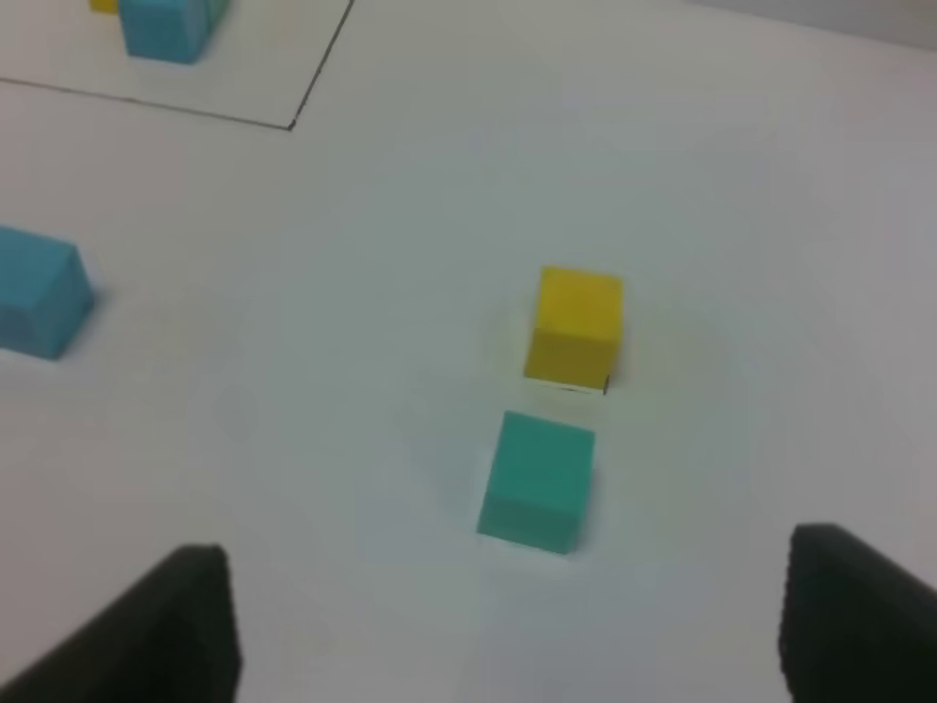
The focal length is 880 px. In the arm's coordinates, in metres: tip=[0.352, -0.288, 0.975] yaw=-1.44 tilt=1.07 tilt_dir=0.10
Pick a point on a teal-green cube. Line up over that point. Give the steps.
Teal-green cube: at (538, 479)
Spot straight below the gripper: below the picture
Gap right in the picture ≈ 0.037 m
Gap up in the picture ≈ 0.134 m
Picture right, in the arm's axes = (cos(yaw), sin(yaw)) = (cos(-1.44), sin(-1.44)) = (0.130, -0.991)
Picture up, in the arm's axes = (-sin(yaw), cos(yaw)) = (0.991, 0.130)
Move = gap right × picture right + gap up × picture up = 0.037 × (0.130, -0.991) + 0.134 × (0.991, 0.130) = (0.138, -0.019) m
New position = tip + move = (0.352, -0.288) + (0.138, -0.019) = (0.490, -0.307) m
Distance to move = √(0.138² + (-0.019)²) = 0.139 m
Lined up to begin with (within 0.02 m)? 0.139 ≥ 0.02, so no
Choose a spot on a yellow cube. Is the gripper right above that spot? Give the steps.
Yellow cube: at (576, 324)
Spot straight below the gripper: below the picture
Gap right in the picture ≈ 0.059 m
Gap up in the picture ≈ 0.216 m
Picture right, in the arm's axes = (cos(yaw), sin(yaw)) = (cos(-1.44), sin(-1.44)) = (0.130, -0.991)
Picture up, in the arm's axes = (-sin(yaw), cos(yaw)) = (0.991, 0.130)
Move = gap right × picture right + gap up × picture up = 0.059 × (0.130, -0.991) + 0.216 × (0.991, 0.130) = (0.222, -0.030) m
New position = tip + move = (0.352, -0.288) + (0.222, -0.030) = (0.574, -0.318) m
Distance to move = √(0.222² + (-0.030)²) = 0.224 m
Lined up (within 0.02 m)? 0.224 ≥ 0.02, so no
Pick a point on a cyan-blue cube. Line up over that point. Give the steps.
Cyan-blue cube: at (37, 292)
Spot straight below the gripper: below the picture
Gap right in the picture ≈ -0.178 m
Gap up in the picture ≈ 0.215 m
Picture right, in the arm's axes = (cos(yaw), sin(yaw)) = (cos(-1.44), sin(-1.44)) = (0.130, -0.991)
Picture up, in the arm's axes = (-sin(yaw), cos(yaw)) = (0.991, 0.130)
Move = gap right × picture right + gap up × picture up = -0.178 × (0.130, -0.991) + 0.215 × (0.991, 0.130) = (0.190, 0.204) m
New position = tip + move = (0.352, -0.288) + (0.190, 0.204) = (0.542, -0.084) m
Distance to move = √(0.190² + 0.204²) = 0.279 m
Lined up to begin with (within 0.02 m)? 0.279 ≥ 0.02, so no
